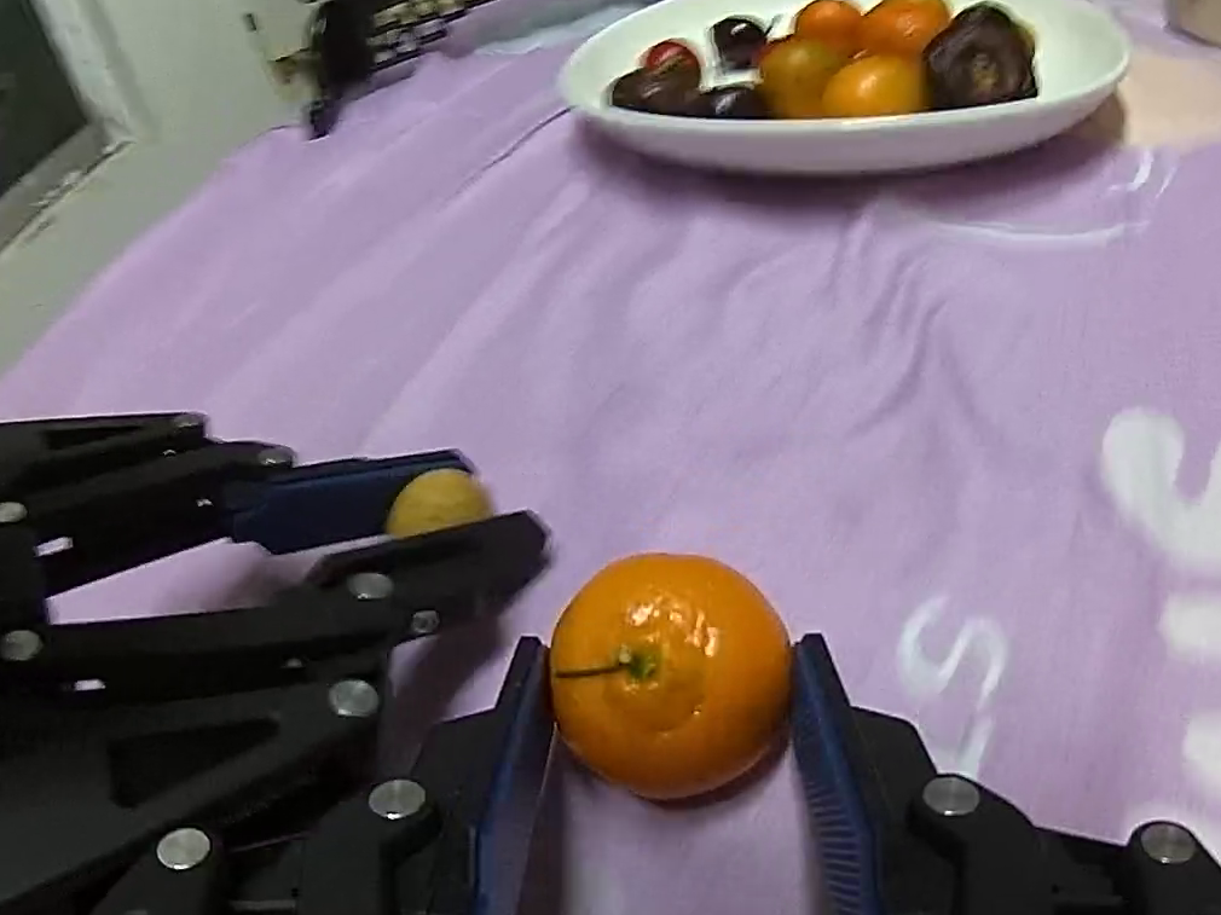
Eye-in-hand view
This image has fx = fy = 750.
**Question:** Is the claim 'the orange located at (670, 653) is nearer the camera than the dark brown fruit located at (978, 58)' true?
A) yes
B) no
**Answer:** A

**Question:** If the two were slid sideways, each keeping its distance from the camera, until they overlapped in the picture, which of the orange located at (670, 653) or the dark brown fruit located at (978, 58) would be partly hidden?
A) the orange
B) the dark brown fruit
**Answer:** B

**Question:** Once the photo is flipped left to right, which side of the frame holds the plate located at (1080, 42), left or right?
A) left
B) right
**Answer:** A

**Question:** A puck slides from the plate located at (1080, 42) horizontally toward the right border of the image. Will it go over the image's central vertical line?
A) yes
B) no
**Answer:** B

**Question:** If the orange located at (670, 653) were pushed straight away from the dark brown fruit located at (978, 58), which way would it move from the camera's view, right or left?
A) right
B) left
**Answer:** B

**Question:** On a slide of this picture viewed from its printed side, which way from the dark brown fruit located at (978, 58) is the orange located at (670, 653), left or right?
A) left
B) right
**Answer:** A

